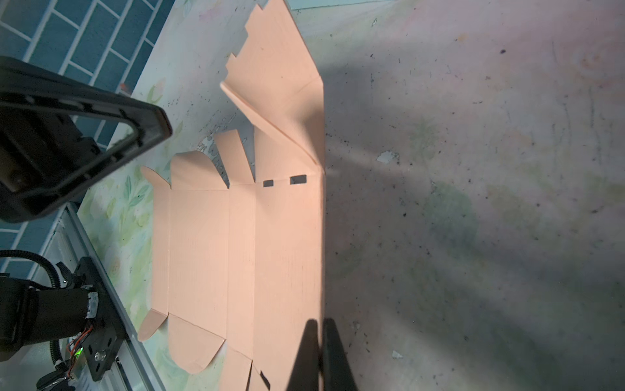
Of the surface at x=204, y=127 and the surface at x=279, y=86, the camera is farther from the surface at x=204, y=127.
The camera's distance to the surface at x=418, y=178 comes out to 17.0 cm.
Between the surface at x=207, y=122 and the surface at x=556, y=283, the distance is 38.3 cm.
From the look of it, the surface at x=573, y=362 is 11.5 cm from the camera.
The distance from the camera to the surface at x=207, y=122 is 31.7 cm.
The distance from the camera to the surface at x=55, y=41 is 41.6 cm.
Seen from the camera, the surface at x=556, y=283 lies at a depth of 12.4 cm.
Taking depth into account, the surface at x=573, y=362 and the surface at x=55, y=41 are 78.5 cm apart.
